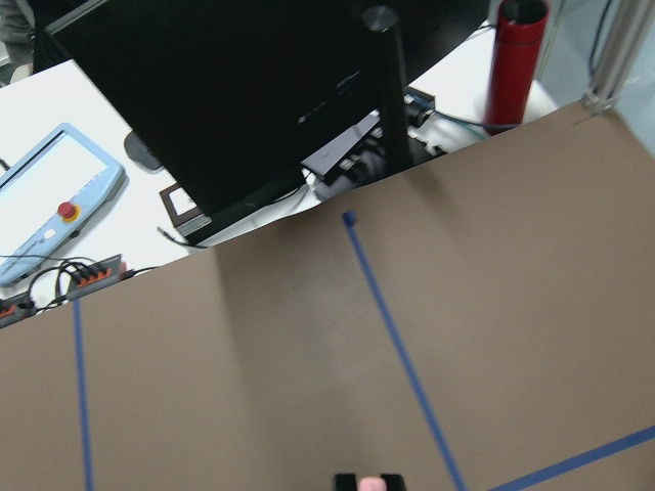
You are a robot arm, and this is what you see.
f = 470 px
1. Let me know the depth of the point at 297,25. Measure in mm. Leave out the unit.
484
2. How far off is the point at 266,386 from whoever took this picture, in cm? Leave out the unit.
56
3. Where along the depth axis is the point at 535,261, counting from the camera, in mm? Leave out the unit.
568
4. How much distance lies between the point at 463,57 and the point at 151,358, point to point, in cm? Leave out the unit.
71
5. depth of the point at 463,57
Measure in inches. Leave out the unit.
33
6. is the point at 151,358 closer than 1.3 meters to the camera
yes
